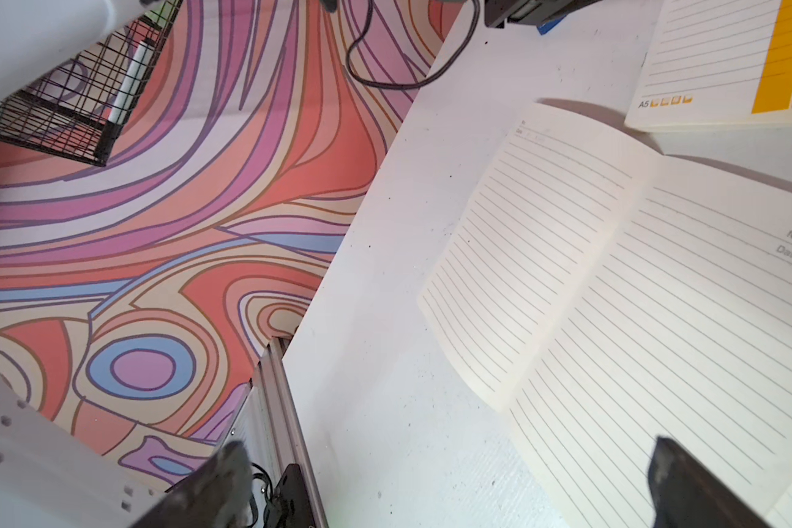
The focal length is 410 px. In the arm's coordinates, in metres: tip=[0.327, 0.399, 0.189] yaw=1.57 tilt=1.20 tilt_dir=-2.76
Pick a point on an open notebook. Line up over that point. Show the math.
Open notebook: at (680, 295)
Going straight down, the gripper lands at: (700, 494)
Offset right in the picture ≈ 0.017 m, after correcting for the viewing angle (in raw pixels, the point is left of the landing spot)
Offset up in the picture ≈ 0.091 m
Picture right, in the arm's axes = (cos(yaw), sin(yaw)) = (cos(1.57), sin(1.57)) = (0.001, 1.000)
Picture up, in the arm's axes = (-sin(yaw), cos(yaw)) = (-1.000, 0.001)
Move = offset right × picture right + offset up × picture up = 0.017 × (0.001, 1.000) + 0.091 × (-1.000, 0.001) = (-0.091, 0.017) m
Target = tip + move = (0.327, 0.399) + (-0.091, 0.017) = (0.236, 0.416) m
Distance to move = √((-0.091)² + 0.017²) = 0.093 m
Lined up to begin with (within 0.02 m)? 0.093 ≥ 0.02, so no
